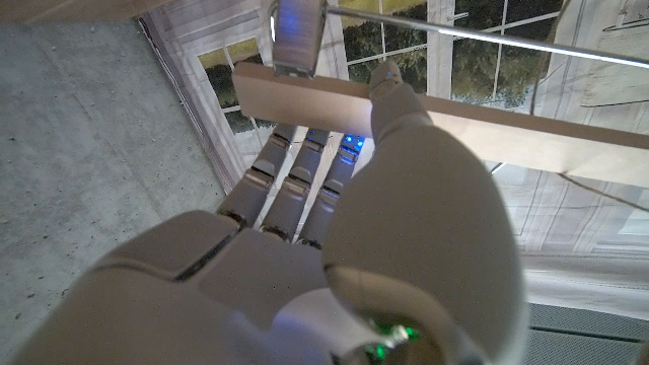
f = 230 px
need distance pixel (165, 147) to the wooden stick at (527, 128)

Roughly 0.768 m.

How much distance separates the camera from the wooden stick at (527, 128)?

Roughly 0.124 m.

I'd like the distance from the camera to pixel (71, 33).

Roughly 0.456 m.

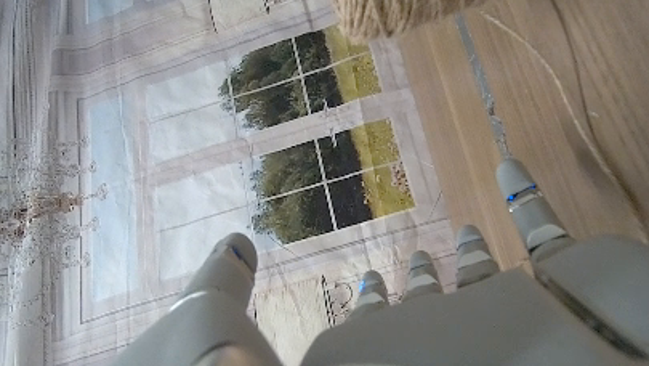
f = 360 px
need distance pixel (210, 167) to pixel (358, 132)

Roughly 0.254 m.

How much distance separates the camera from pixel (64, 204)?

Roughly 0.645 m.

I'd like the distance from the camera to pixel (36, 307).

Roughly 0.578 m.

